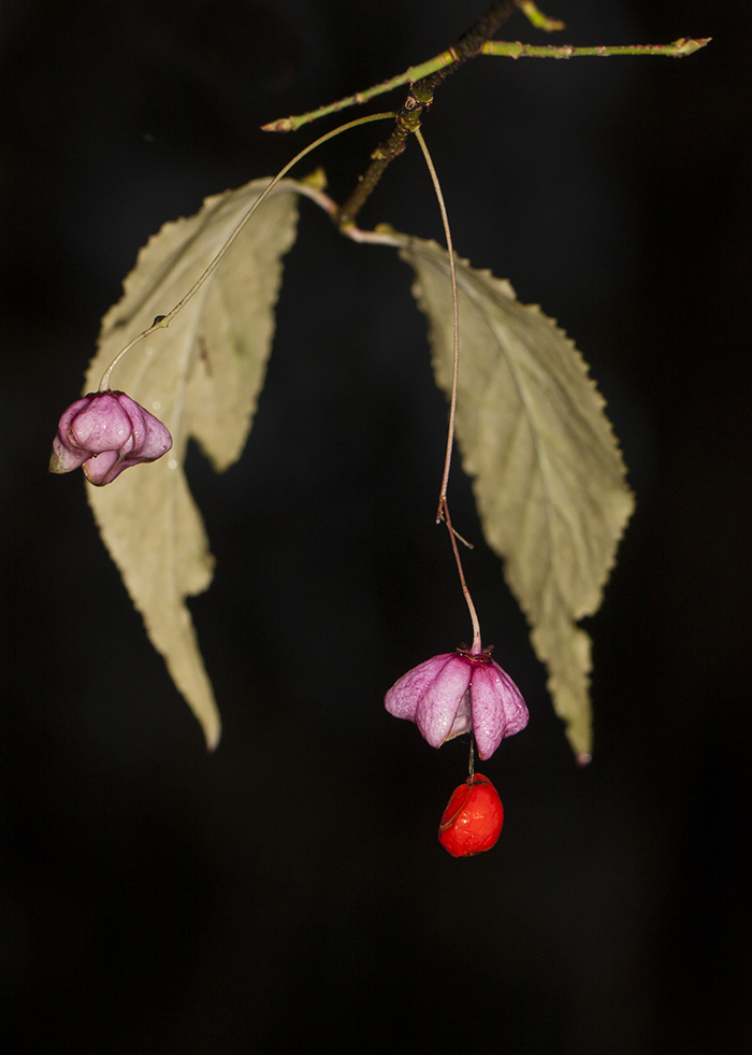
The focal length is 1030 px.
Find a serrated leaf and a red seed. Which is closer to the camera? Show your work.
Serrated leaf: at (188, 403), depth ≈ 13.0 cm
Red seed: at (472, 818), depth ≈ 10.2 cm
Comparison: 10.2 < 13.0
Closer: red seed
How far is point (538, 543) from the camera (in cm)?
12.9
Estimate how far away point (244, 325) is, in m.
0.128
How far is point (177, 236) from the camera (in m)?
0.119
